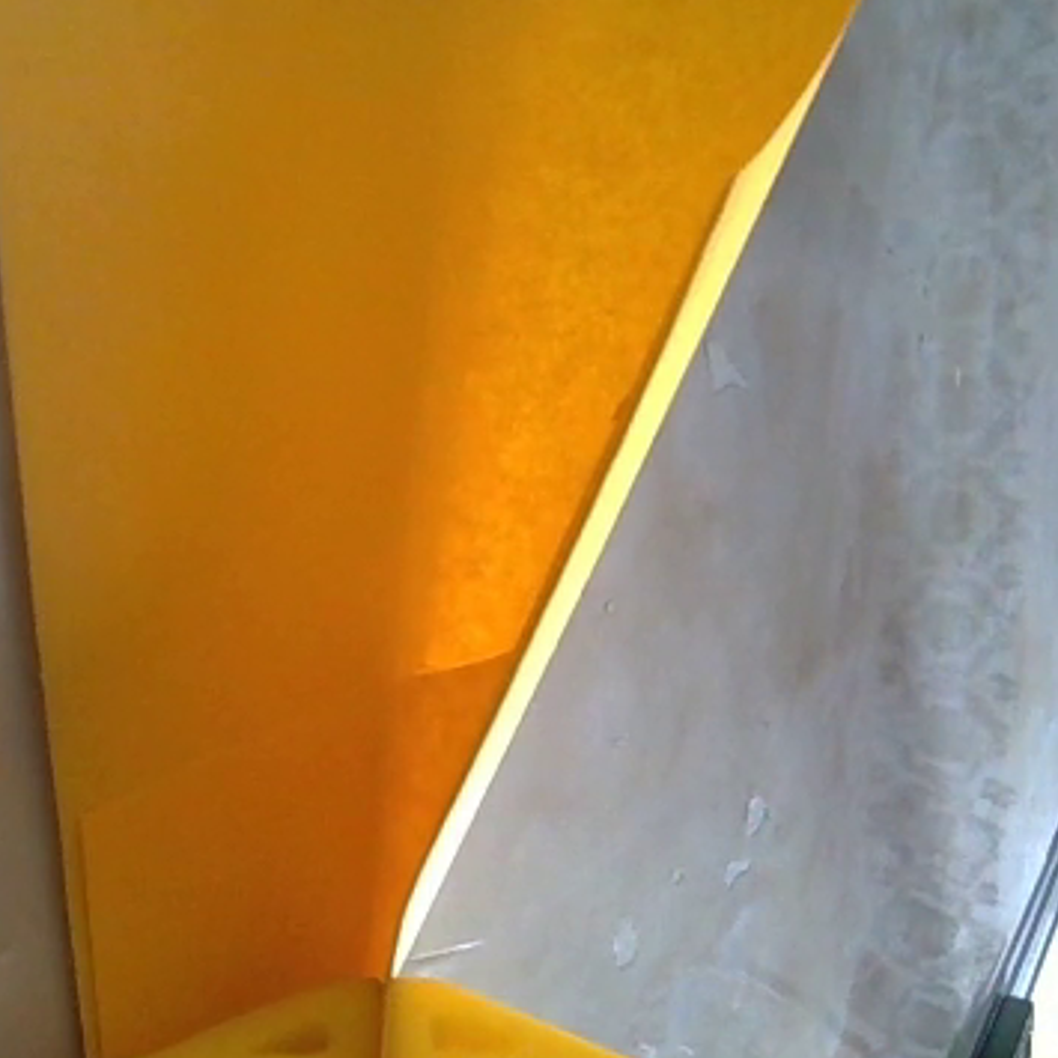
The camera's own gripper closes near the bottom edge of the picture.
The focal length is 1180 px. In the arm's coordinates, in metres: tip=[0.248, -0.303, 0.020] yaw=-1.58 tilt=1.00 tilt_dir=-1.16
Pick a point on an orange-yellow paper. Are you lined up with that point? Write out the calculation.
Orange-yellow paper: pixel (379, 177)
Going straight down, the gripper lands at: (303, 1014)
Offset right in the picture ≈ 0.002 m
Offset up in the picture ≈ 0.067 m
Picture right, in the arm's axes = (cos(yaw), sin(yaw)) = (cos(-1.58), sin(-1.58)) = (-0.009, -1.000)
Picture up, in the arm's axes = (-sin(yaw), cos(yaw)) = (1.000, -0.009)
Move = offset right × picture right + offset up × picture up = 0.002 × (-0.009, -1.000) + 0.067 × (1.000, -0.009) = (0.067, -0.003) m
New position = tip + move = (0.248, -0.303) + (0.067, -0.003) = (0.315, -0.306) m
Length of the move = √(0.067² + (-0.003)²) = 0.067 m
Lined up (within 0.02 m)? 0.067 ≥ 0.02, so no
